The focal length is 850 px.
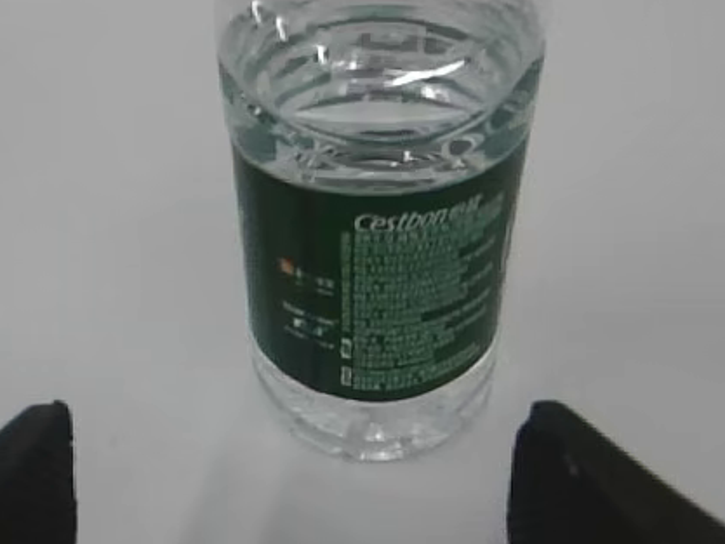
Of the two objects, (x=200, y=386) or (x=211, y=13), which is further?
(x=211, y=13)

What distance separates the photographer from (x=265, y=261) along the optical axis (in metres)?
0.17

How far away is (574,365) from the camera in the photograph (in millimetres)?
226

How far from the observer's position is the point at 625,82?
330 mm

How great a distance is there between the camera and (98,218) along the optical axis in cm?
27.1

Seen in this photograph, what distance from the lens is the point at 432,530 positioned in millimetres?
190

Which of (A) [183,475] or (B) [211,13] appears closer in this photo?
(A) [183,475]

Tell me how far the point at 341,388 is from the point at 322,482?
0.03 m

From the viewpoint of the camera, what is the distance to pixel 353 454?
20.0cm

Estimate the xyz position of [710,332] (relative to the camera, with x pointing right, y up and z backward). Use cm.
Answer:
(9.1, -1.6, -23.4)

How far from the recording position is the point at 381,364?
175 mm

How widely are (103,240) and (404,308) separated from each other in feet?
0.43

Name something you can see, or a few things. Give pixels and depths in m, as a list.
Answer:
- label (381,268): 0.159 m

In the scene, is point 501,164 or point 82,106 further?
point 82,106

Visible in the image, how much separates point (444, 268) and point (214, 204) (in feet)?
0.43

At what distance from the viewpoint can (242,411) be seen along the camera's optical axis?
214 millimetres

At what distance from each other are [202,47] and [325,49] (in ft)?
0.75

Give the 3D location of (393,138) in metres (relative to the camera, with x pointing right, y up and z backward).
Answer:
(0.005, 0.023, -0.145)
